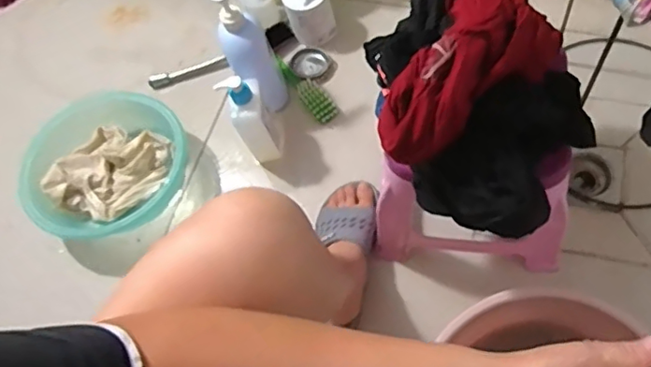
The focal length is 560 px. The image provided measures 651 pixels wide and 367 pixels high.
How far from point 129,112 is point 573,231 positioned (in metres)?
0.81

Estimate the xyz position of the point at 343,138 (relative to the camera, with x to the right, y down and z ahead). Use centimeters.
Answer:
(4.0, -8.4, 102.6)

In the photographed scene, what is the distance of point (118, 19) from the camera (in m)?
1.29

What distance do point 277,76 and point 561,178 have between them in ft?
1.86

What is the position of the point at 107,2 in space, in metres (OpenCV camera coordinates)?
(-0.463, -0.401, 1.314)

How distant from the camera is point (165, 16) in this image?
48.66 inches

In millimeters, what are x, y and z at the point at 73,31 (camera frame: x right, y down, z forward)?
(-526, -332, 1309)

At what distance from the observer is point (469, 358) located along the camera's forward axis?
350mm

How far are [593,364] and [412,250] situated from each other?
57.4 centimetres

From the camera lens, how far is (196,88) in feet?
3.82

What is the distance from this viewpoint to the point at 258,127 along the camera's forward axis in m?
0.94

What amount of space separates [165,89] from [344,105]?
35.7cm

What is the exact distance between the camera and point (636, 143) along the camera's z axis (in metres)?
0.92

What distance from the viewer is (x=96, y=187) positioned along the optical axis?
1.06 meters

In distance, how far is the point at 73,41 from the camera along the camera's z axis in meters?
1.30

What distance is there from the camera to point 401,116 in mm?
531

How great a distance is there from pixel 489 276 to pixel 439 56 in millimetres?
486
